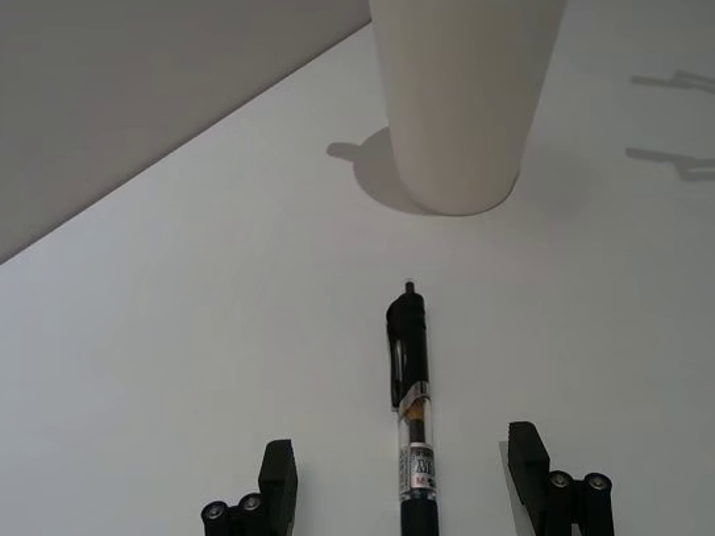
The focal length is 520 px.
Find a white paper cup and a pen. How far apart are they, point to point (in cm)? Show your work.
White paper cup: pixel (465, 48), depth ~ 18.7 cm
Pen: pixel (407, 314), depth ~ 20.5 cm
Difference in the image plane ~ 10.0 cm
Depth difference = 20.5 - 18.7 = 1.8 cm
Straight-line distance = sqrt(difference in the image plane**2 + depth difference**2) = sqrt(10.0**2 + 1.8**2) = 10.2 cm
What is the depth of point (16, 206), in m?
0.254
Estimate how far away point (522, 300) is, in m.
0.223
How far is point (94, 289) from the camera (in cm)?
22.5
